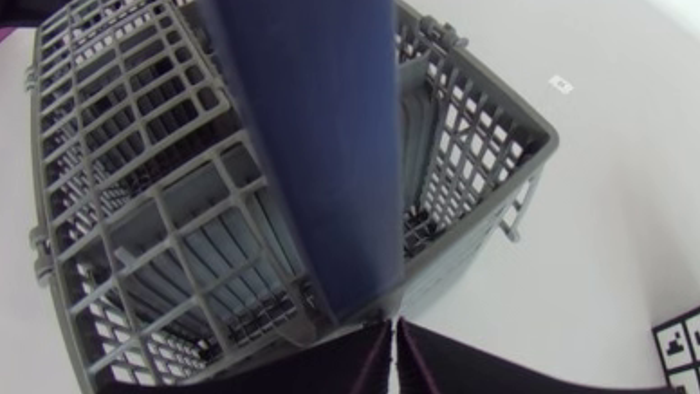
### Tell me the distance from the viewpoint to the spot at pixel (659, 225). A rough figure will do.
The spot at pixel (659, 225) sits about 22 cm away.

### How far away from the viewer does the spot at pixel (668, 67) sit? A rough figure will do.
31 cm.

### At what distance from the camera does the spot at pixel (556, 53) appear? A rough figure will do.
Around 31 cm.

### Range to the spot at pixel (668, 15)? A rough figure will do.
I'd say 36 cm.

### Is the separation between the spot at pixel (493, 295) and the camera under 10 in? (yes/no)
yes

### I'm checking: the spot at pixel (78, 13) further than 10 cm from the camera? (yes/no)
yes

